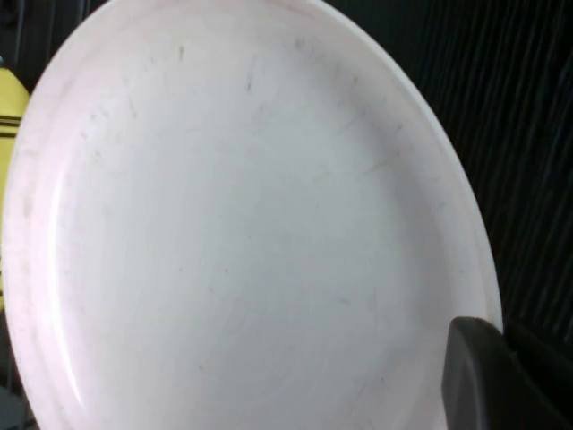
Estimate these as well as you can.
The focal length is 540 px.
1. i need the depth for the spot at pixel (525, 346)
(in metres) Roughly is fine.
0.10 metres
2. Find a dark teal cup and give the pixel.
dark teal cup not found
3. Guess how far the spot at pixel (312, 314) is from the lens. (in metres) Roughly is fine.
0.17 metres
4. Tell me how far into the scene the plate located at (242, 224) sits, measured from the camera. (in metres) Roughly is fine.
0.18 metres
